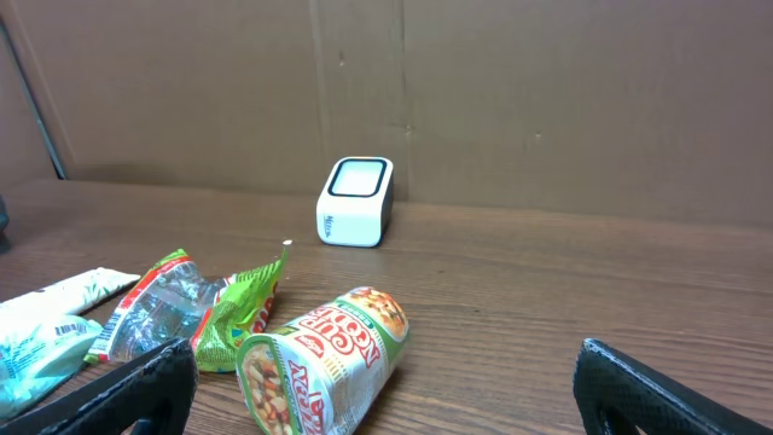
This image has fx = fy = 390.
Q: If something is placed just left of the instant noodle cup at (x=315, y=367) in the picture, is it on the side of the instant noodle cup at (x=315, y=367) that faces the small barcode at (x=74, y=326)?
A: yes
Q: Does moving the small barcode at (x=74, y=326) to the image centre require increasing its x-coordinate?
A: yes
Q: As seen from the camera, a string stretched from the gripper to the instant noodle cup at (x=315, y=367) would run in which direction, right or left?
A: left
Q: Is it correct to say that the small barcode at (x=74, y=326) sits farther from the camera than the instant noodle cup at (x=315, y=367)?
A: yes
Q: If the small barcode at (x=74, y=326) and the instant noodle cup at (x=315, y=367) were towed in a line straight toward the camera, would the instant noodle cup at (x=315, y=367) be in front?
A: yes
